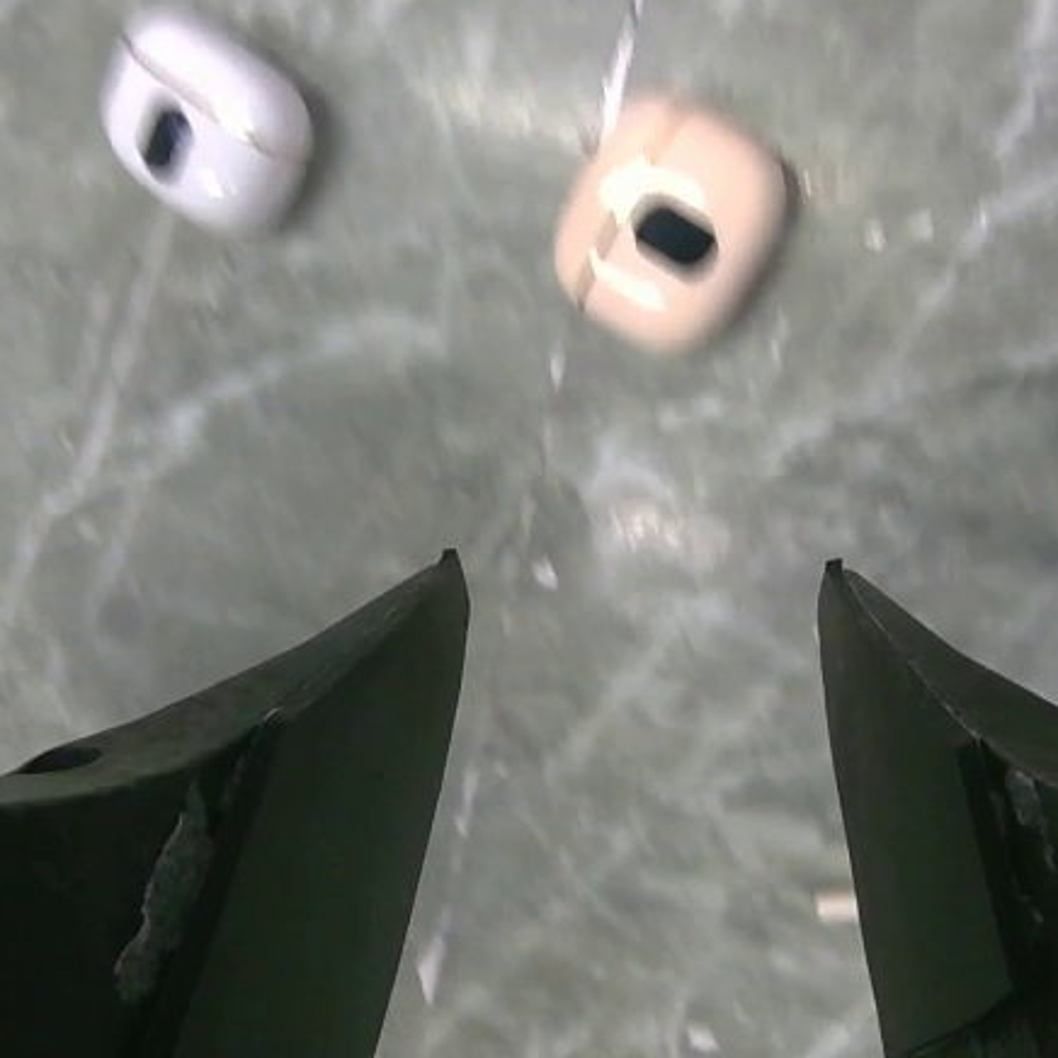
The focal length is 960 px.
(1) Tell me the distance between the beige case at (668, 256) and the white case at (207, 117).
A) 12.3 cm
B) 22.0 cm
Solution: A
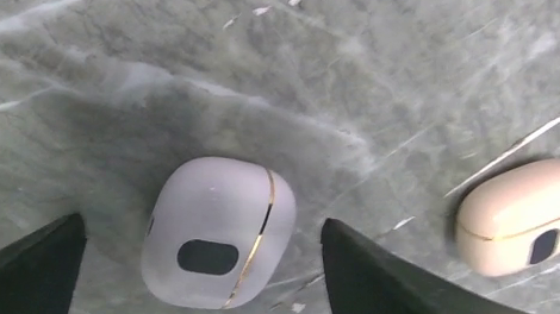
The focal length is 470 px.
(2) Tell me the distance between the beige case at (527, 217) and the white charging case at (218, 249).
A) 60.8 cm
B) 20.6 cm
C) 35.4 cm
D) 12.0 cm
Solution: D
